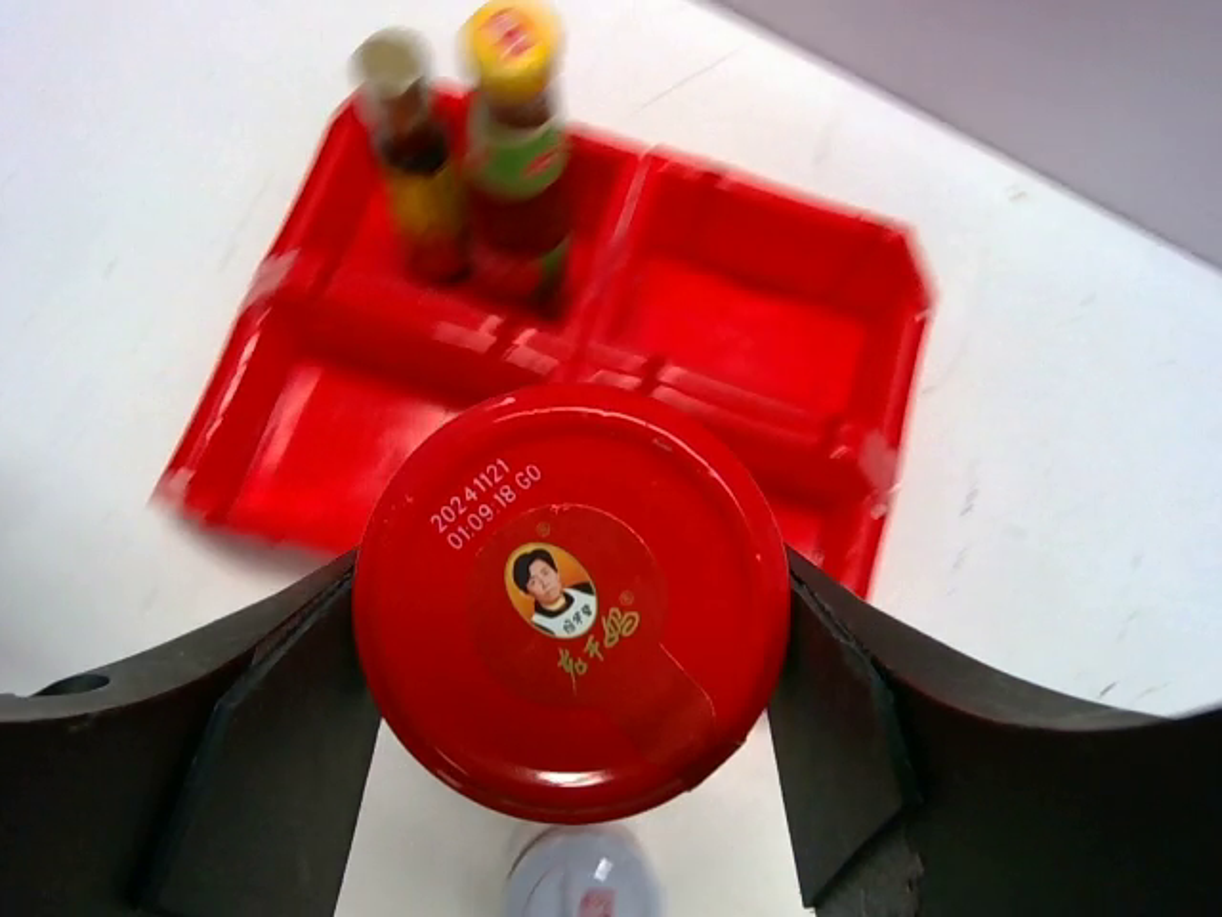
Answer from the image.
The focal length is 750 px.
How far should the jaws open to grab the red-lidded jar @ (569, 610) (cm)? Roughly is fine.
Approx. 6 cm.
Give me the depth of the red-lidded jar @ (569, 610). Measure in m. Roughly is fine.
Approx. 0.11 m.
